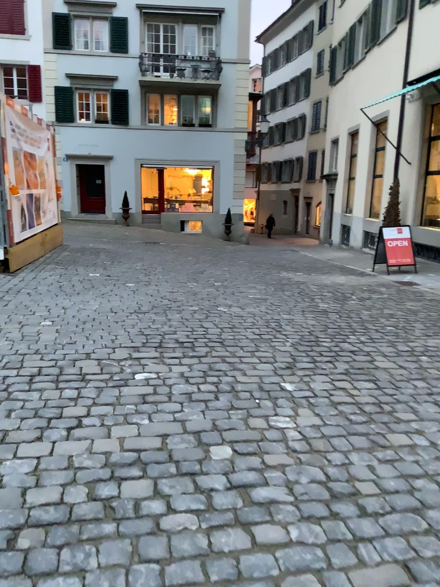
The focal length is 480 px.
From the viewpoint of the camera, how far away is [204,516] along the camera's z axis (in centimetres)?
196

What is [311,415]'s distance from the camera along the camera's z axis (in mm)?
2932

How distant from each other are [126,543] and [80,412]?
1.12 metres

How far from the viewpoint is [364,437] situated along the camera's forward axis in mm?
2674

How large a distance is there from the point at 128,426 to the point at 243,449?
654mm

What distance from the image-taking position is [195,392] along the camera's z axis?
320 cm

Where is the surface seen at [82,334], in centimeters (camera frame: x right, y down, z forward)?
(-118, 41, 420)

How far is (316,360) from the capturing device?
3.96 meters

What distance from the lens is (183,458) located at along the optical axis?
2379 mm

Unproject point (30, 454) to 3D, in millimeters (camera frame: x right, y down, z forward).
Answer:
(-916, 808, 2346)

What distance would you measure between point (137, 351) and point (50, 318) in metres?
1.20

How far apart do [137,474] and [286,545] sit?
758 millimetres

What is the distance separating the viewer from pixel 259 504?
205 centimetres

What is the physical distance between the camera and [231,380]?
11.2ft

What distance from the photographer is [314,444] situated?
8.44 ft

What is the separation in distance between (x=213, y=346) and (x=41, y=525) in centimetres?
240

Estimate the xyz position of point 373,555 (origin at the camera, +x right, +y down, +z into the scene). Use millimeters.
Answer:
(570, 987, 1787)

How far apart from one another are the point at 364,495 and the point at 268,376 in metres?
1.46
